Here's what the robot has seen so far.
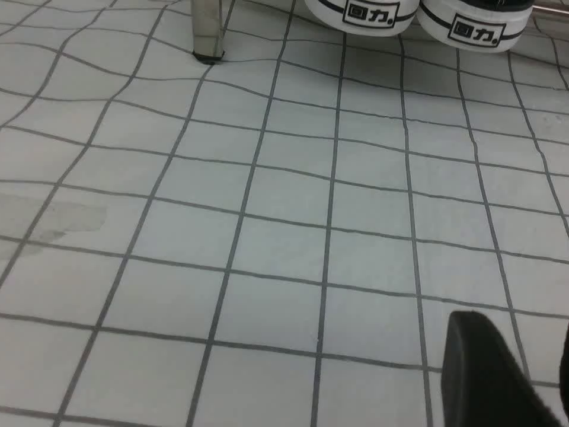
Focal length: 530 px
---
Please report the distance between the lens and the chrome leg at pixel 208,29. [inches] 15.2 inches, roughly.
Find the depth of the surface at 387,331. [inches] It's roughly 9.7 inches from the lens.
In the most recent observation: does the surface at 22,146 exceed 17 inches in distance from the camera No
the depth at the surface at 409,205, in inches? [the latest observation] About 12.3 inches.
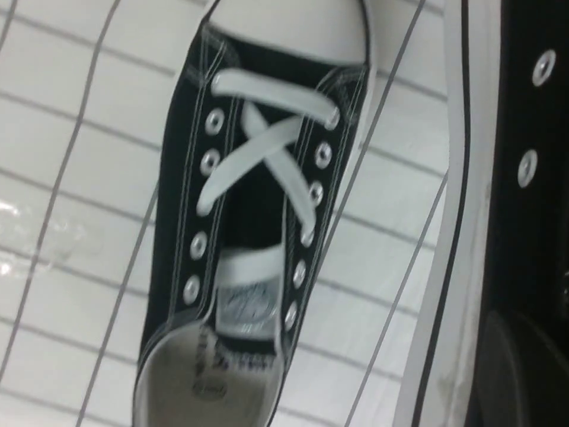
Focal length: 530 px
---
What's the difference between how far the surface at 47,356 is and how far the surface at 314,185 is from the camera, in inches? 3.3 inches, approximately.
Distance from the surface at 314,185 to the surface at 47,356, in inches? approx 7.4 inches
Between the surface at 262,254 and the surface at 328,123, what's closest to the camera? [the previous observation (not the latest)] The surface at 262,254 is nearer.
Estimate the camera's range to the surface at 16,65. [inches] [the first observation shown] Approximately 14.6 inches.
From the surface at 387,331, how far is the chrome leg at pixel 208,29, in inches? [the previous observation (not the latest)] My estimate is 10.0 inches.
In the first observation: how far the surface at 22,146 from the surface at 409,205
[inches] Best guess: 8.8 inches.
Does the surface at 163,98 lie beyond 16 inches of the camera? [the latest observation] No
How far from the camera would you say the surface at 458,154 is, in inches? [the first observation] Maybe 13.9 inches.
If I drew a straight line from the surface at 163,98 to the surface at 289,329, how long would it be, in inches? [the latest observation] The distance is about 5.7 inches.
